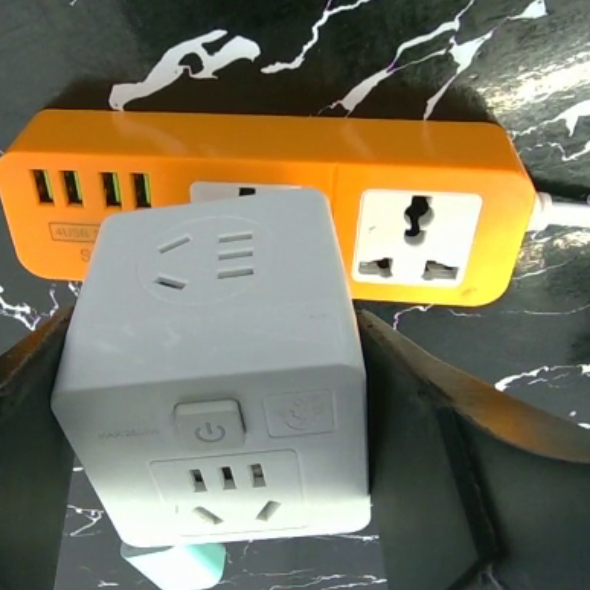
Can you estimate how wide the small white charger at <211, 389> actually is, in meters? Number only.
0.057

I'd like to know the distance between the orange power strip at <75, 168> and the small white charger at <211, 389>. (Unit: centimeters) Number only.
9.6

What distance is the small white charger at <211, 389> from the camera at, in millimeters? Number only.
107

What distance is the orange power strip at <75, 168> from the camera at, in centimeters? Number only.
17.7

